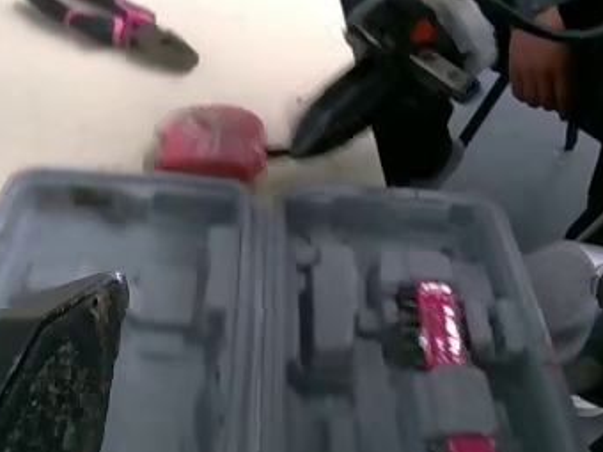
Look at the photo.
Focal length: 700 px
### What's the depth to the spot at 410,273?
31.6 cm.

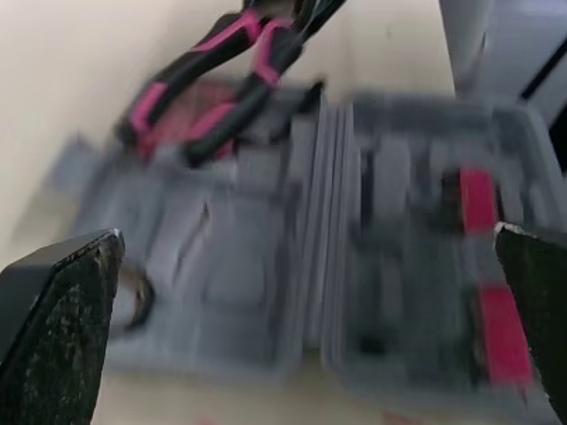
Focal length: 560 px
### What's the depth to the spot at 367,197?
29.1 cm.

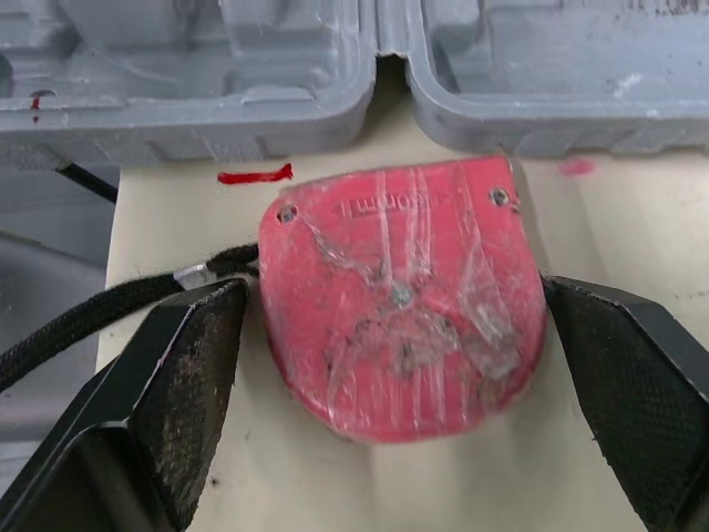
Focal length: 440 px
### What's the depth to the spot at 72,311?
9.6 cm.

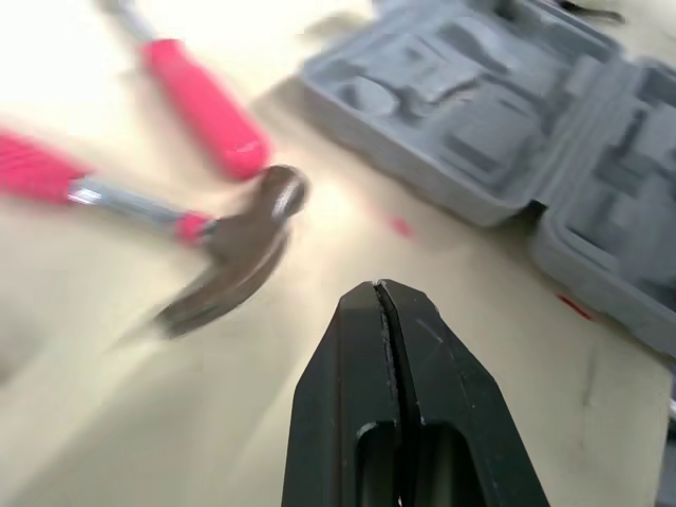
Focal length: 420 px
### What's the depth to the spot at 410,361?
6.5 cm.

